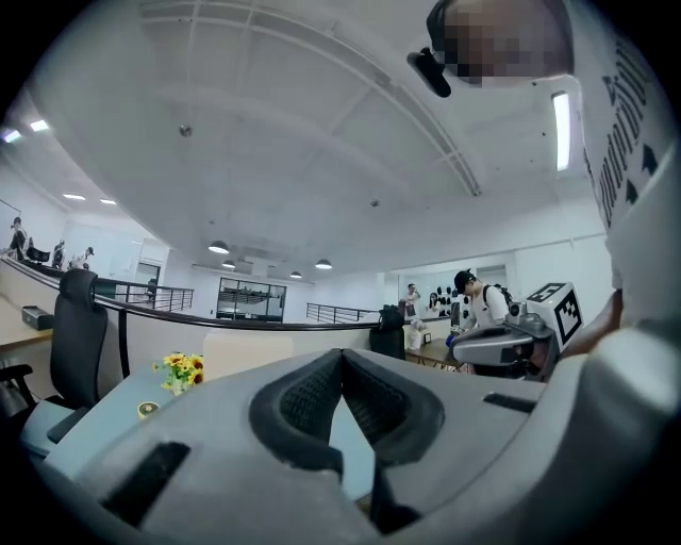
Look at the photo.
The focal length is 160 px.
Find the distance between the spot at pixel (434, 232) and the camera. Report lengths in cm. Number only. 328
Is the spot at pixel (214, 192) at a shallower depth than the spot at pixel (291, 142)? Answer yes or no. no
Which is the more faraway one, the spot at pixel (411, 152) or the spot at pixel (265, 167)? spot at pixel (265, 167)
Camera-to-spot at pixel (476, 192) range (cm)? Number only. 239
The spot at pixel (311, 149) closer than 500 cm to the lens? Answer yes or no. yes
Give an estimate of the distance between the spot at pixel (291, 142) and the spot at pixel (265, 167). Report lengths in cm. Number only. 86
